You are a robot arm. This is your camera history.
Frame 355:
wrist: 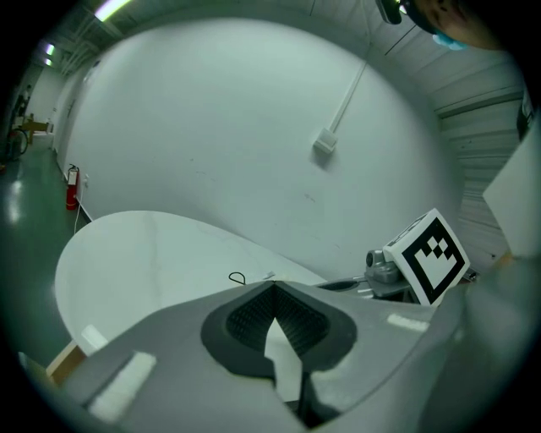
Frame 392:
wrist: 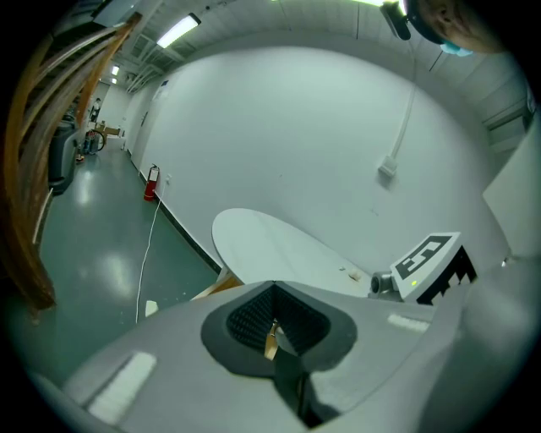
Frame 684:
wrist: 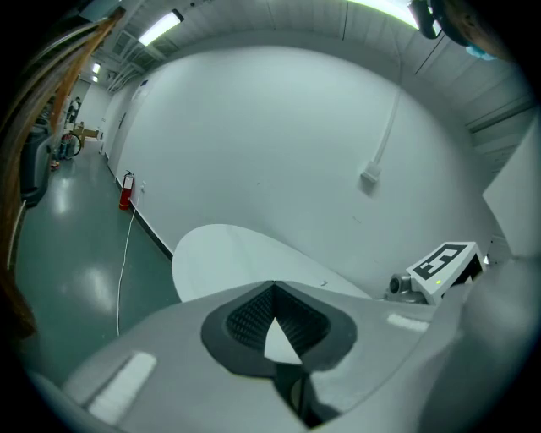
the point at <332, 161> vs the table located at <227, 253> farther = The point at <332, 161>
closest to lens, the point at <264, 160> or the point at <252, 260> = The point at <252, 260>
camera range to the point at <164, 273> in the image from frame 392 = 73.6 cm
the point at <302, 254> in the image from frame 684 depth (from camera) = 67.0 cm
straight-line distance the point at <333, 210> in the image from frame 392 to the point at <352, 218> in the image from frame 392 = 12.1 cm
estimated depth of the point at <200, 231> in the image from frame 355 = 44.2 cm
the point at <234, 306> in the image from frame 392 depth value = 6.2 cm
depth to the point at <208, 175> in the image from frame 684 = 78.8 cm
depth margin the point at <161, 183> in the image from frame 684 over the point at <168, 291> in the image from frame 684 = 19.9 cm
